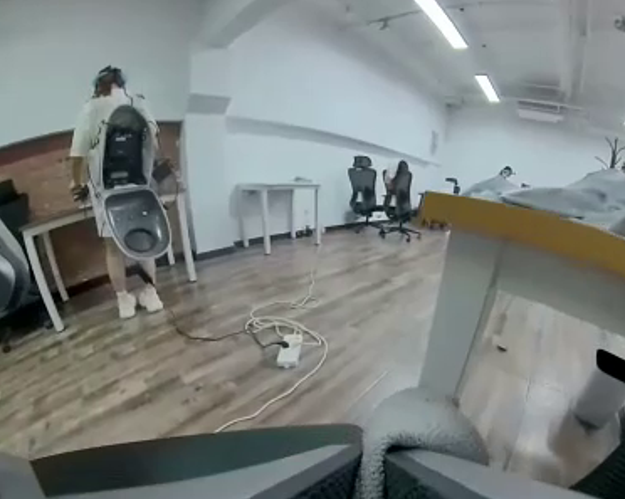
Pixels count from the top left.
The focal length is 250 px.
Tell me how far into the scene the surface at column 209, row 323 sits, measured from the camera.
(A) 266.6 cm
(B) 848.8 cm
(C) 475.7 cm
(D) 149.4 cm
(D)
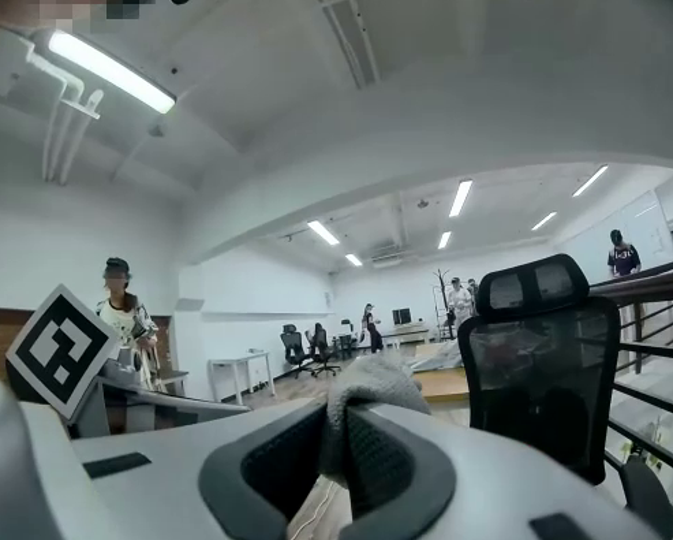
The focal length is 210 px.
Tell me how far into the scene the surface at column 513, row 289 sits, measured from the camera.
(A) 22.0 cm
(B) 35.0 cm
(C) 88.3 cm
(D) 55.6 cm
(D)
